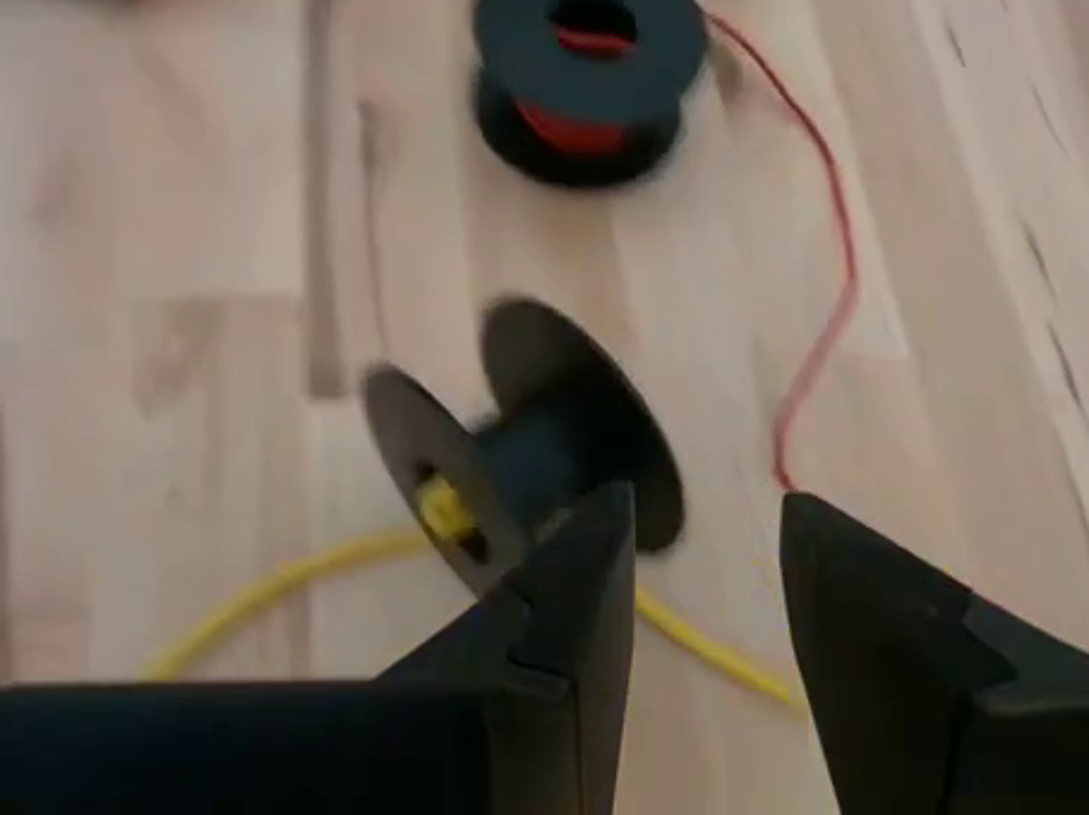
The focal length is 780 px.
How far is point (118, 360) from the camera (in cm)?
19.0
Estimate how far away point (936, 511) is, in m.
0.220
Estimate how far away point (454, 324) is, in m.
0.211
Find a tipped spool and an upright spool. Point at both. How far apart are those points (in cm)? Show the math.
Tipped spool: pixel (516, 454), depth ≈ 14.7 cm
Upright spool: pixel (584, 61), depth ≈ 21.0 cm
Offset across the image ≈ 10.2 cm
Depth offset = 21.0 − 14.7 = 6.3 cm
Straight-line distance = √(offset across the image² + depth offset²) = √(10.2² + 6.3²) = 12.0 cm
